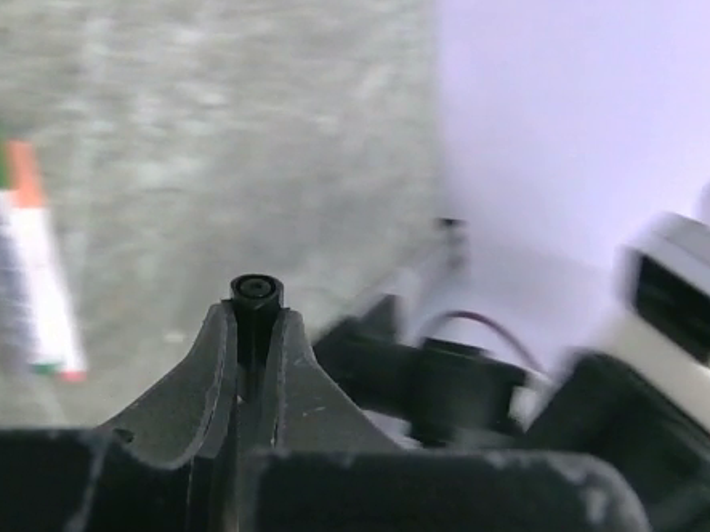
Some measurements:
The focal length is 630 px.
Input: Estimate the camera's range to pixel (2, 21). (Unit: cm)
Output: Around 25.8 centimetres.
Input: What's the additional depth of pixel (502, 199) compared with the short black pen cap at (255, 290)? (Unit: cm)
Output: Around 61.6 centimetres.
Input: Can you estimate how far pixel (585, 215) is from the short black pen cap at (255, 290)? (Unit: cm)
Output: Around 64.2 centimetres.
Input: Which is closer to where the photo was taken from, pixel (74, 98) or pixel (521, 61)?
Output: Pixel (74, 98).
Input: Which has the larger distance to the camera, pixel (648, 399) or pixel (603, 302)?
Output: Pixel (603, 302).
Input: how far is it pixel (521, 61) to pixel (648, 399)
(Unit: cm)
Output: Around 52.4 centimetres.
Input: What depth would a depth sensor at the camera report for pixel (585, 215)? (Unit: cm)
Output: Around 71.7 centimetres.
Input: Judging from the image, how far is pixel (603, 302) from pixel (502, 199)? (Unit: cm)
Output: Around 16.3 centimetres.
